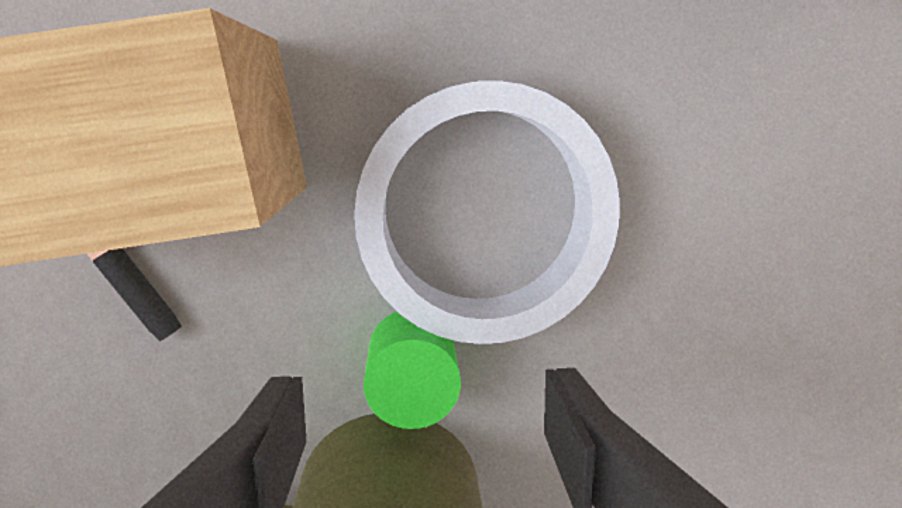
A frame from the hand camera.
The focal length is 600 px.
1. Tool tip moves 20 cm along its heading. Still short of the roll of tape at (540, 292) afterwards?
no
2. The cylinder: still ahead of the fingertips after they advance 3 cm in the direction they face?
yes
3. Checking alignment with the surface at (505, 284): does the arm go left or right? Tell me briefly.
Looks like right.
